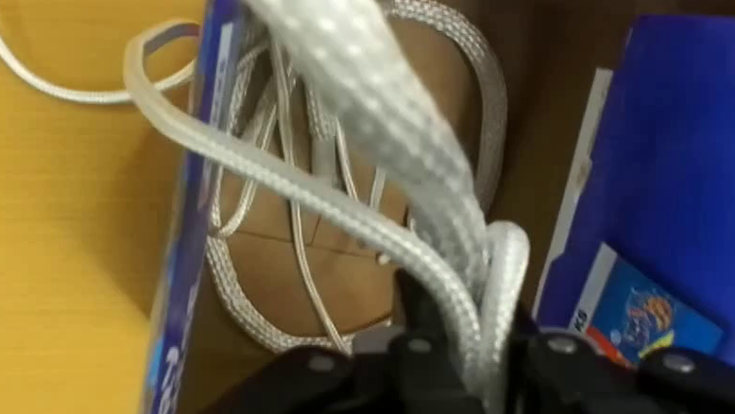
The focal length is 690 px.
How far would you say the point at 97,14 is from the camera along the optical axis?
0.351 meters

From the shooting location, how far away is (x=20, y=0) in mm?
343

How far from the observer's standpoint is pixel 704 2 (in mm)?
222

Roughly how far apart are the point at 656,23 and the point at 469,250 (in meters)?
0.123

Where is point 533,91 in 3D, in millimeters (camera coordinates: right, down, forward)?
(92, -65, 396)

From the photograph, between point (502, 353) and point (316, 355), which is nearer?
point (316, 355)

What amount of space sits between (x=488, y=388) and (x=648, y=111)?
0.128 meters

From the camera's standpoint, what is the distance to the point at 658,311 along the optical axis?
0.219 metres

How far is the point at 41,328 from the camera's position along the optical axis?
0.393 m

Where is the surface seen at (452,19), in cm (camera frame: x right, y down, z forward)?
(4.5, -10.0, 37.7)

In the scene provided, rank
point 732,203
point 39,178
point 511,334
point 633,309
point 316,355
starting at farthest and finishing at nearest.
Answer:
1. point 39,178
2. point 633,309
3. point 732,203
4. point 511,334
5. point 316,355

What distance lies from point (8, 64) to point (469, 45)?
0.243 metres

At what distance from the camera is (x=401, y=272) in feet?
0.537

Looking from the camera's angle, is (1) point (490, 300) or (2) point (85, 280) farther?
(2) point (85, 280)

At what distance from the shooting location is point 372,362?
130 millimetres

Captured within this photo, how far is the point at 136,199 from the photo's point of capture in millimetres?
382

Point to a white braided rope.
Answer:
(342, 68)

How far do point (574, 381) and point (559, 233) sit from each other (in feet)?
0.521
